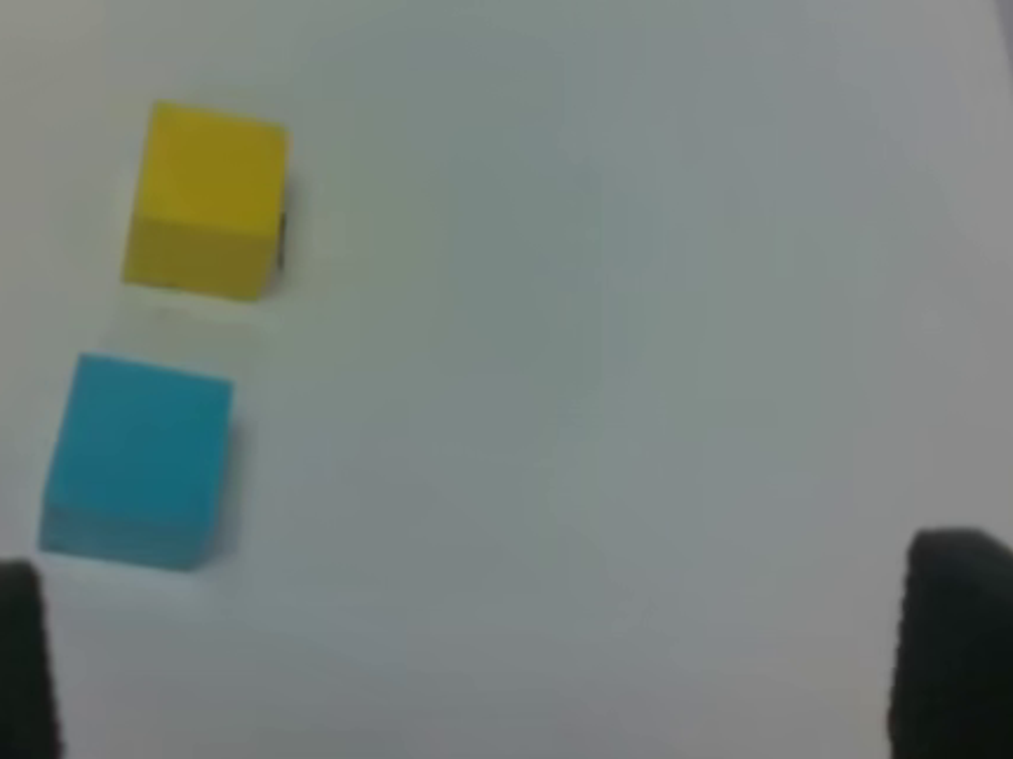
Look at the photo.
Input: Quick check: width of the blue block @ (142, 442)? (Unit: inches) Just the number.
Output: 1.6
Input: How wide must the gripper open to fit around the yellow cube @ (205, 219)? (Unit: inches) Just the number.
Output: 1.5
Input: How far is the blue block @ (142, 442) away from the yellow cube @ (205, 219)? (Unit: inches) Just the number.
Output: 2.6
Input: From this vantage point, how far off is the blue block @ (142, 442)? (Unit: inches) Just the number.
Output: 13.9
